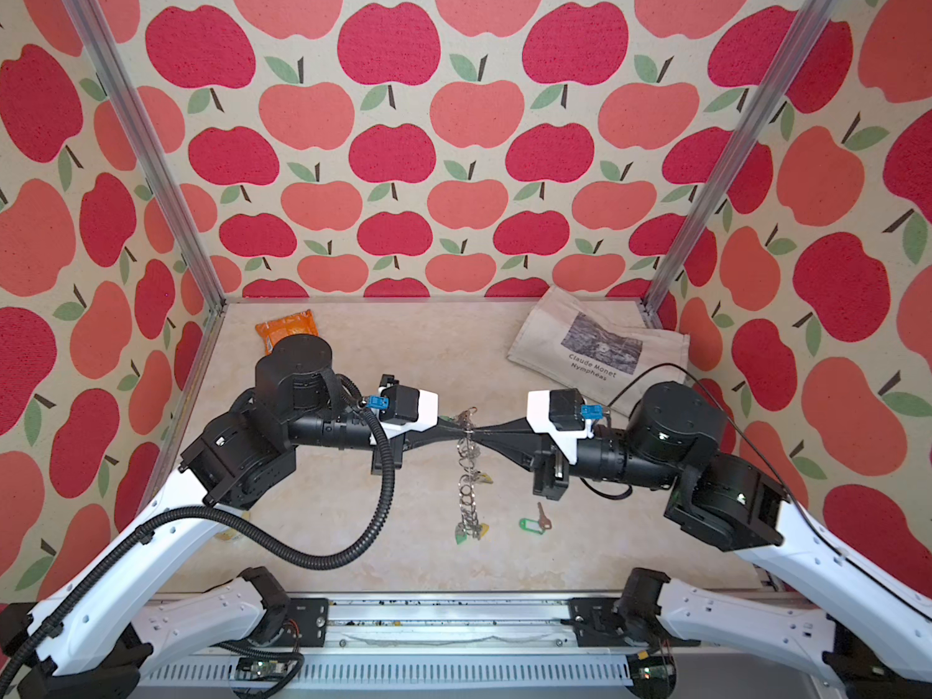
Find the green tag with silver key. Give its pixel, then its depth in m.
(539, 526), 0.849 m
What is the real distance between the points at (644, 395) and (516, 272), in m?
0.831
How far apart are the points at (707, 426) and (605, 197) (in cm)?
79.7
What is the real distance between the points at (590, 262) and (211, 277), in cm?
100.9
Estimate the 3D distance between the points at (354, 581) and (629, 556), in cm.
49.6
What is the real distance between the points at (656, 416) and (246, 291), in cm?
111.2
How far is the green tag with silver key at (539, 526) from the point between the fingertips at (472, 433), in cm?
44.6
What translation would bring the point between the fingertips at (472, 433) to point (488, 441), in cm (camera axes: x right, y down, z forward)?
1.7, 0.8, -0.2
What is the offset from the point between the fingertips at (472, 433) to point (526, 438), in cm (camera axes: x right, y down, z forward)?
5.1, -0.3, -4.0
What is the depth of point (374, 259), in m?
1.190
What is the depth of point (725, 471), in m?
0.439
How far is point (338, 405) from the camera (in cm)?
48.1
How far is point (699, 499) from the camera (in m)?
0.428
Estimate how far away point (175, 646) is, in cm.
51.8
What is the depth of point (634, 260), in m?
1.180
